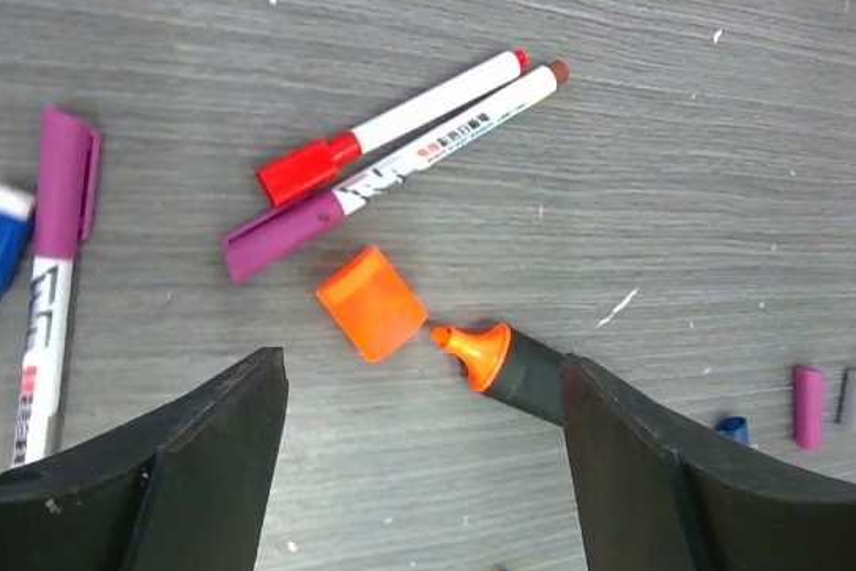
Determine the axial distance between the fingertips and the purple cap near column 71, row 144. Round it.
Roughly 0.06 m.
Determine the axial distance between the fingertips and the orange cap near column 364, row 297. Round it.
Roughly 0.05 m.
Determine the axial distance between the fingertips and the orange-black marker. Round it.
Roughly 0.04 m.
Determine the axial distance between the fingertips and the red cap near column 316, row 163. Round it.
Roughly 0.07 m.
Sideways move to line up with the orange cap near column 364, row 297, please. Round it.
Left: 0.02 m.
Is the red cap near column 316, row 163 rightward of where the gripper currently is?
Nope.
distance left right from fingers to the purple cap near column 71, row 144? Round it.
Left: 0.10 m.
how far left-right is the orange-black marker relative to the hand
Round it.
Right: 0.03 m.
